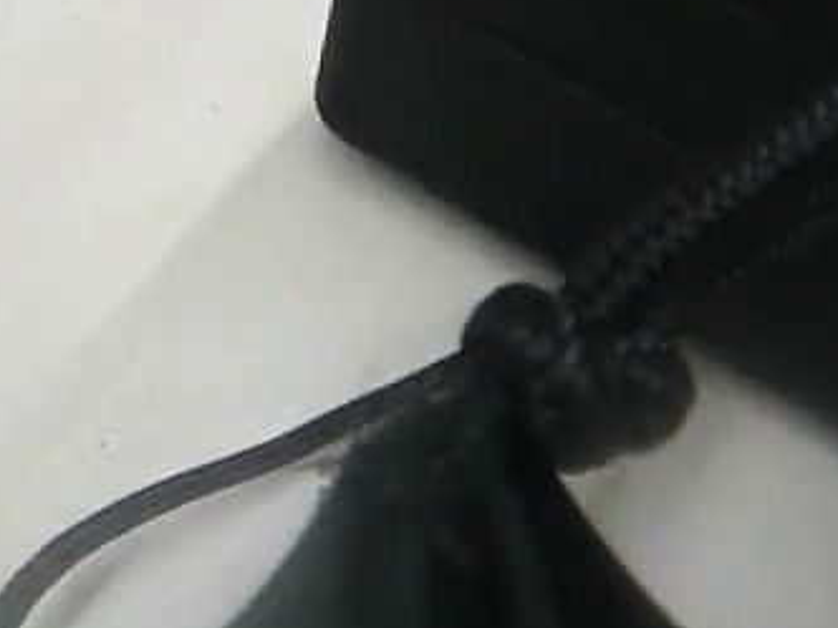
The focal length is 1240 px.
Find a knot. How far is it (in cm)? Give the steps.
Location: (601, 397)
Edges: (520, 417), (620, 332)
Size in pixels = sqrt((620 - 520)^2 + (417 - 332)^2) = 131 px
Real size ≈ 1.3 cm
Depth = focal length * real size / size in pixels = 1240 * 1.3 / 131 = 12.3 cm
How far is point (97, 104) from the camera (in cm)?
31.5
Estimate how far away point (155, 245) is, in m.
0.30
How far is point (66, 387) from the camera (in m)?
0.28
